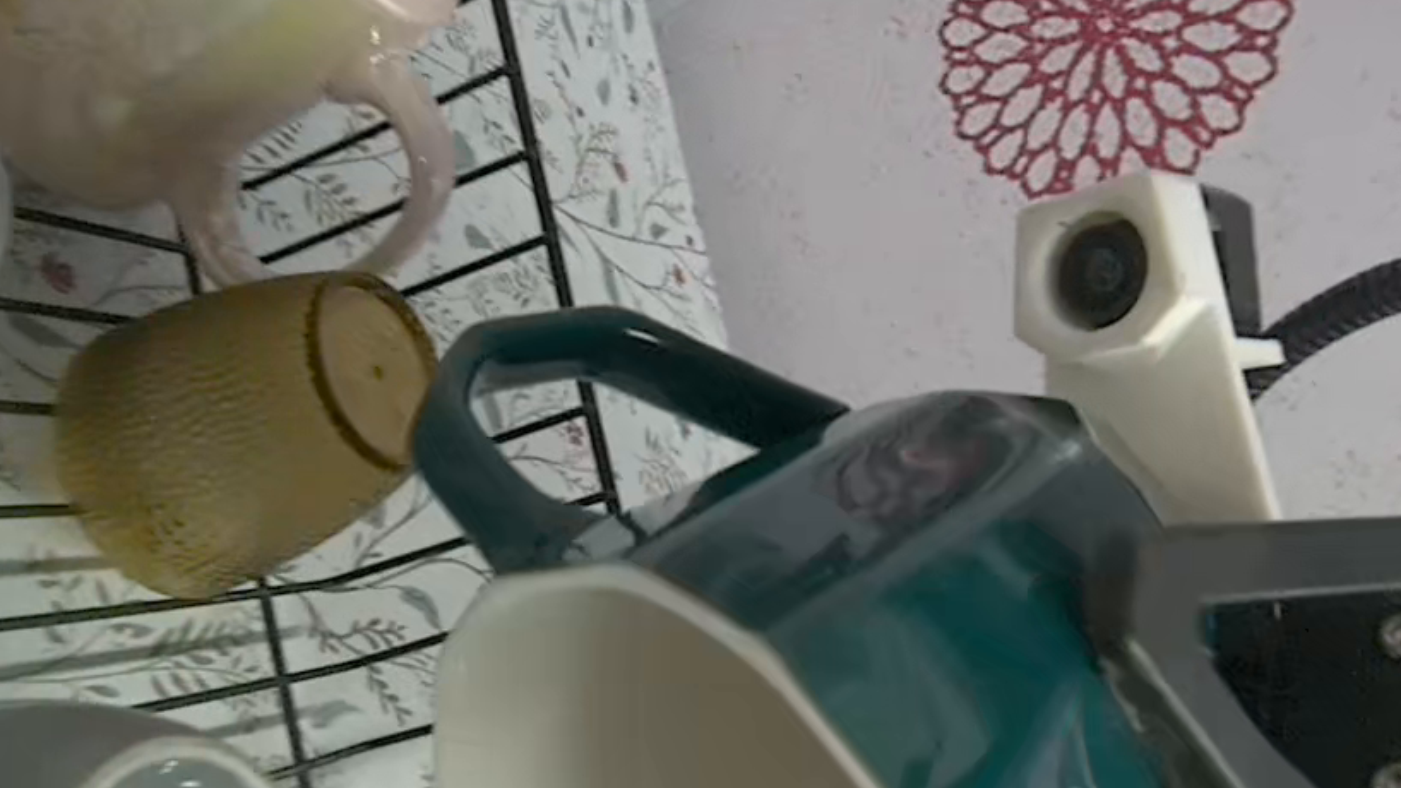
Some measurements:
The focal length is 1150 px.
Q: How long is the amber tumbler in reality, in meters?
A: 0.100
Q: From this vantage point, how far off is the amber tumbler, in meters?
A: 0.283
